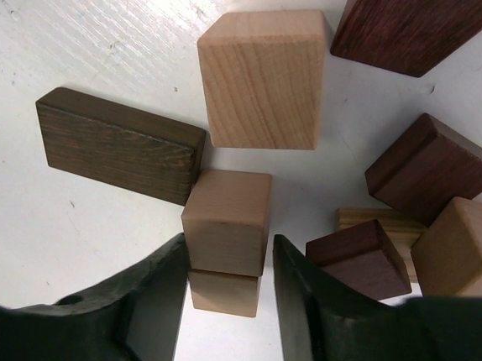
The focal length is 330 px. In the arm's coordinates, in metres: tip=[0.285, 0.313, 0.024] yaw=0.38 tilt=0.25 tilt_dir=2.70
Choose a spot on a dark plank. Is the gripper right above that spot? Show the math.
Dark plank: pixel (405, 37)
Going straight down, the gripper lands at: (230, 240)
Offset right in the picture ≈ 0.048 m
Offset up in the picture ≈ 0.088 m
Picture right, in the arm's axes = (cos(yaw), sin(yaw)) = (cos(0.38), sin(0.38)) = (0.929, 0.371)
Picture up, in the arm's axes = (-sin(yaw), cos(yaw)) = (-0.371, 0.929)
Move = offset right × picture right + offset up × picture up = 0.048 × (0.929, 0.371) + 0.088 × (-0.371, 0.929) = (0.012, 0.100) m
Target = tip + move = (0.285, 0.313) + (0.012, 0.100) = (0.297, 0.413) m
Distance to move = √(0.012² + 0.100²) = 0.101 m
Lined up (within 0.02 m)? 0.101 ≥ 0.02, so no
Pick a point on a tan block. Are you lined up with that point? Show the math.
Tan block: pixel (231, 294)
Going straight down, the gripper lands at: (230, 240)
Offset right in the picture ≈ 0.003 m
Offset up in the picture ≈ -0.013 m
Picture right, in the arm's axes = (cos(yaw), sin(yaw)) = (cos(0.38), sin(0.38)) = (0.929, 0.371)
Picture up, in the arm's axes = (-sin(yaw), cos(yaw)) = (-0.371, 0.929)
Move = offset right × picture right + offset up × picture up = 0.003 × (0.929, 0.371) + (-0.013) × (-0.371, 0.929) = (0.008, -0.011) m
Target = tip + move = (0.285, 0.313) + (0.008, -0.011) = (0.293, 0.302) m
Distance to move = √(0.008² + (-0.011)²) = 0.014 m
Lined up (within 0.02 m)? 0.014 < 0.02, so yes
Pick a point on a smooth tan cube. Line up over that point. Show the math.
Smooth tan cube: pixel (261, 59)
Going straight down, the gripper lands at: (230, 240)
Offset right in the picture ≈ 0.014 m
Offset up in the picture ≈ 0.086 m
Picture right, in the arm's axes = (cos(yaw), sin(yaw)) = (cos(0.38), sin(0.38)) = (0.929, 0.371)
Picture up, in the arm's axes = (-sin(yaw), cos(yaw)) = (-0.371, 0.929)
Move = offset right × picture right + offset up × picture up = 0.014 × (0.929, 0.371) + 0.086 × (-0.371, 0.929) = (-0.019, 0.085) m
Target = tip + move = (0.285, 0.313) + (-0.019, 0.085) = (0.266, 0.398) m
Distance to move = √((-0.019)² + 0.085²) = 0.087 m
Lined up before the move (within 0.02 m)? 0.087 ≥ 0.02, so no
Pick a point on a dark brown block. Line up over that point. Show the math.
Dark brown block: pixel (127, 147)
Going straight down, the gripper lands at: (230, 240)
Offset right in the picture ≈ -0.036 m
Offset up in the picture ≈ 0.049 m
Picture right, in the arm's axes = (cos(yaw), sin(yaw)) = (cos(0.38), sin(0.38)) = (0.929, 0.371)
Picture up, in the arm's axes = (-sin(yaw), cos(yaw)) = (-0.371, 0.929)
Move = offset right × picture right + offset up × picture up = -0.036 × (0.929, 0.371) + 0.049 × (-0.371, 0.929) = (-0.052, 0.032) m
Target = tip + move = (0.285, 0.313) + (-0.052, 0.032) = (0.233, 0.345) m
Distance to move = √((-0.052)² + 0.032²) = 0.061 m
Lined up before the move (within 0.02 m)? 0.061 ≥ 0.02, so no
